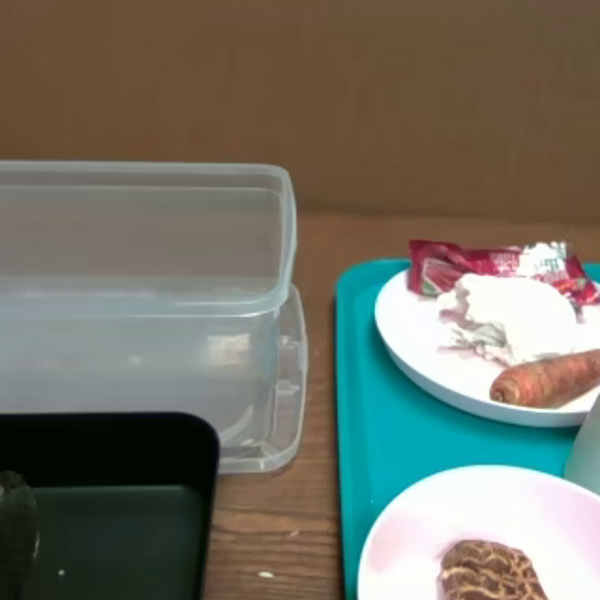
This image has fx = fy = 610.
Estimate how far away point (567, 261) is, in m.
0.453
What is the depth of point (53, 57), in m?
0.568
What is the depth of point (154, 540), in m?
0.280
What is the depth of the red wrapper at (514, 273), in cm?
44.7
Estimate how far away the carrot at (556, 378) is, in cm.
35.2
